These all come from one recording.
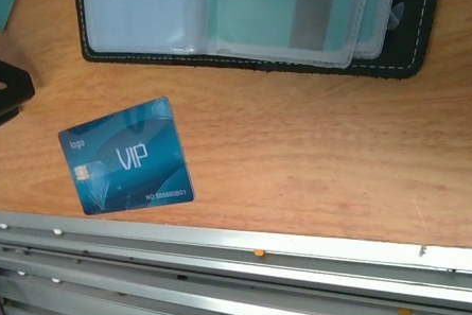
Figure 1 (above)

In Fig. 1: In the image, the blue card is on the left.
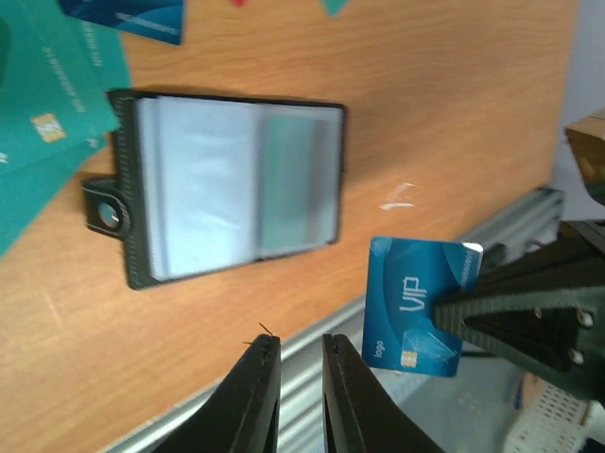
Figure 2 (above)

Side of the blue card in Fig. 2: right.
